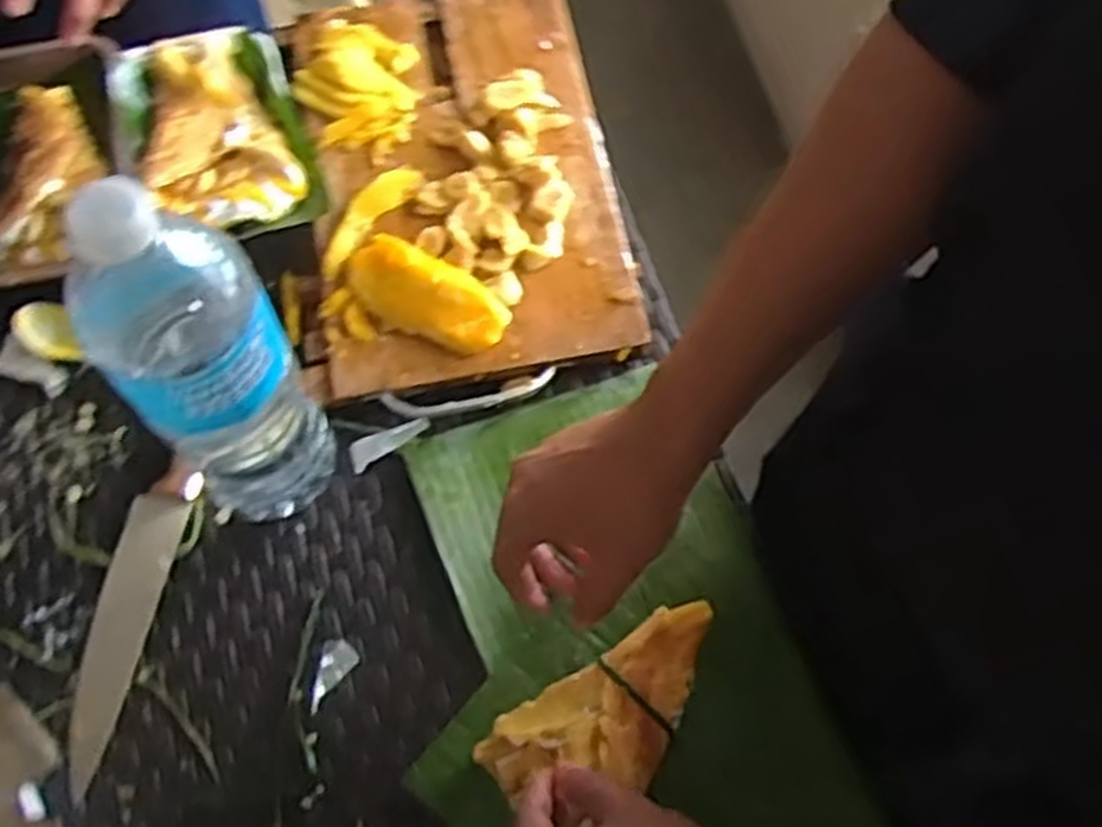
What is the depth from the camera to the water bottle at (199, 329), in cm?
49.3
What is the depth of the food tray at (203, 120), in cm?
66.2
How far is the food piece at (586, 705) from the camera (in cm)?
52.3
